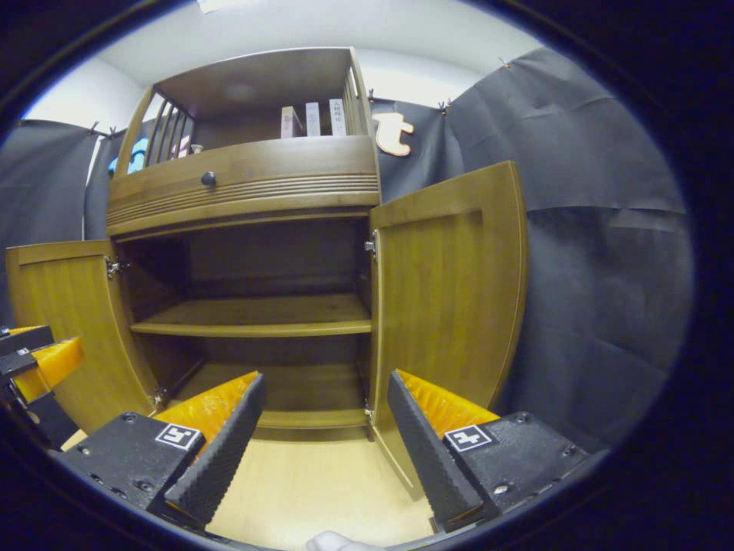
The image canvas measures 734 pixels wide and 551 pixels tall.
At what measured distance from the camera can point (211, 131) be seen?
609 millimetres

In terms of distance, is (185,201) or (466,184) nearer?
(466,184)

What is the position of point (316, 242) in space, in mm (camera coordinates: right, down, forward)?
(-153, -113, 727)

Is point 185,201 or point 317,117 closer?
point 185,201

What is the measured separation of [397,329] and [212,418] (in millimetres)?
272

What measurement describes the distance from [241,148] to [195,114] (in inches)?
23.92

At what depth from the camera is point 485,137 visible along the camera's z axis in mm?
782

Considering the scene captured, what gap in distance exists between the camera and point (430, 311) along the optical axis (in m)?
0.246

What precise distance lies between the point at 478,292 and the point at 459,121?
1.178m

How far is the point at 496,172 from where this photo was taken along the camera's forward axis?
0.139 meters

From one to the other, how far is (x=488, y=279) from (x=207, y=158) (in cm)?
45.7

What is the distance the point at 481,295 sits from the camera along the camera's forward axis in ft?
0.569

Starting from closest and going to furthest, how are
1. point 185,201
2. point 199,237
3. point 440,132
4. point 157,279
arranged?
point 185,201, point 157,279, point 199,237, point 440,132

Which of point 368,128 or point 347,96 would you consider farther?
point 347,96

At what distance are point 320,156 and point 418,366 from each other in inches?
14.90

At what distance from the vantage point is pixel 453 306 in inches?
8.22

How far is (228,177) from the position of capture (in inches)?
12.81

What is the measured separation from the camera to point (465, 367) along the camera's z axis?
0.187m

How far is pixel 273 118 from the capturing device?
0.659 m

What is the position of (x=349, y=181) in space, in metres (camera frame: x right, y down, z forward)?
(-0.024, -0.170, 0.365)

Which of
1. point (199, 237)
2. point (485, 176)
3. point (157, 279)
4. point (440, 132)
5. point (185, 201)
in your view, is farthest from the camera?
point (440, 132)

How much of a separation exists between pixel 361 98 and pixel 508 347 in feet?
1.745

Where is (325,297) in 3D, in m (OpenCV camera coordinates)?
(-0.104, 0.062, 0.602)
